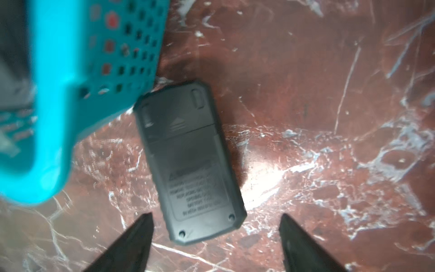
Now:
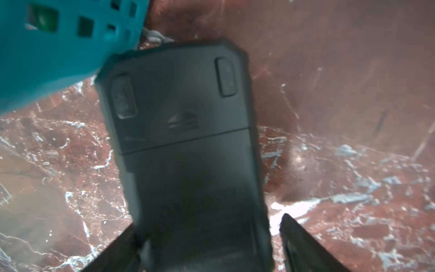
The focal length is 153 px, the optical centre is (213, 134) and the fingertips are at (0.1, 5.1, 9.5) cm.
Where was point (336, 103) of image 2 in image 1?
[274, 103]
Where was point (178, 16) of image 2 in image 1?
[174, 68]
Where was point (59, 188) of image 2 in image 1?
[105, 190]
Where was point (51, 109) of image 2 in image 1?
[102, 133]
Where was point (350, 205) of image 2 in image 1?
[305, 173]
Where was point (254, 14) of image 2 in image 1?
[215, 60]
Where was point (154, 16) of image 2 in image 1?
[161, 69]
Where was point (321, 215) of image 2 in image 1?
[287, 184]
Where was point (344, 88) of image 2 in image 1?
[276, 93]
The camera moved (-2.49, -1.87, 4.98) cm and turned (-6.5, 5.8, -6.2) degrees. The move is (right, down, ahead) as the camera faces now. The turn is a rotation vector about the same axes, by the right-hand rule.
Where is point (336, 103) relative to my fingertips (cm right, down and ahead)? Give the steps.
Same point in image 1: (274, 103)
Lens distortion: small
Corrected for the turn = (274, 103) rotated by (6.5, -5.8, 6.2) degrees = (262, 92)
Disparity in x = 262 - 336 = -74 px
Pixels from centre = 262 - 213 = 49 px
Depth = (focal length × move right - pixels from centre × move ahead) / disparity = (153 × (-2.49) - 49 × 4.98) / (-74) = (-380.97 - 244.02) / (-74) = -624.99 / (-74) = 8.4 cm
Right of the camera = (x - centre x) × depth / focal length = (336 - 213) × 8.4 / 153 = 6.8 cm
Down from the camera = (y - centre y) × depth / focal length = (103 - 134) × 8.4 / 153 = -1.7 cm
From the fingertips = (right, down, depth) - fingertips = (6.8, -1.7, 8.4) - (0.1, 5.1, 9.5) = (6.7, -6.8, -1.1) cm
Is that point where the fingertips would close? no
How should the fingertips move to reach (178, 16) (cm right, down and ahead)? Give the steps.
Same point in image 1: (174, 68)
Lens distortion: small
Corrected for the turn = (174, 68) rotated by (6.5, -5.8, 6.2) degrees = (163, 39)
Disparity in y = 39 - 16 = 23 px
Pixels from centre = 39 - 134 = -95 px
Depth = (focal length × move down - pixels from centre × move ahead) / disparity = (153 × (-1.87) - (-95) × 4.98) / 23 = (-286.11 - (-473.1)) / 23 = 186.99 / 23 = 8.1 cm
Right of the camera ≈ -1.9 cm
Down from the camera ≈ -5.8 cm
From the fingertips = (right, down, depth) - fingertips = (-1.9, -5.8, 8.1) - (0.1, 5.1, 9.5) = (-2.0, -10.9, -1.4) cm
Is that point where the fingertips would close? no
